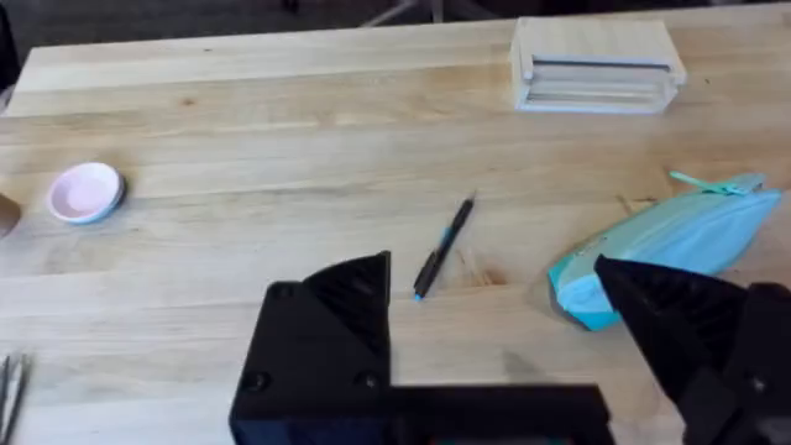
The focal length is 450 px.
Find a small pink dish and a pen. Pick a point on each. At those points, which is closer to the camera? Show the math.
Small pink dish: pixel (87, 190), depth ≈ 51.4 cm
Pen: pixel (429, 270), depth ≈ 46.6 cm
Depths: 46.6 < 51.4
Closer: pen
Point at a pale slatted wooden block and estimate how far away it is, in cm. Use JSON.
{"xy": [595, 66], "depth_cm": 54.6}
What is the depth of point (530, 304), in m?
0.458
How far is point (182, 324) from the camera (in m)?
0.456
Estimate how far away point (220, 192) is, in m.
0.516
